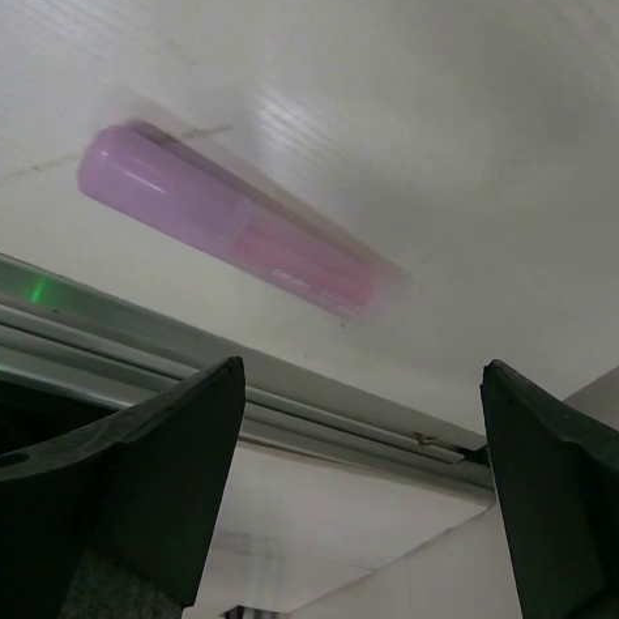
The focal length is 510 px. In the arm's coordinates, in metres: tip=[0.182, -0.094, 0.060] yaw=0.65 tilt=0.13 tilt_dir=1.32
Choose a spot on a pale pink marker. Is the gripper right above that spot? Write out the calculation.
Pale pink marker: at (129, 174)
Spot straight below the gripper: (352, 264)
Offset right in the picture ≈ -0.058 m
Offset up in the picture ≈ 0.046 m
Picture right, in the arm's axes = (cos(yaw), sin(yaw)) = (cos(0.65), sin(0.65)) = (0.796, 0.605)
Picture up, in the arm's axes = (-sin(yaw), cos(yaw)) = (-0.605, 0.796)
Move = offset right × picture right + offset up × picture up = -0.058 × (0.796, 0.605) + 0.046 × (-0.605, 0.796) = (-0.074, 0.002) m
Target = tip + move = (0.182, -0.094) + (-0.074, 0.002) = (0.108, -0.092) m
Length of the move = √((-0.074)² + 0.002²) = 0.074 m
Lined up (within 0.02 m)? 0.074 ≥ 0.02, so no
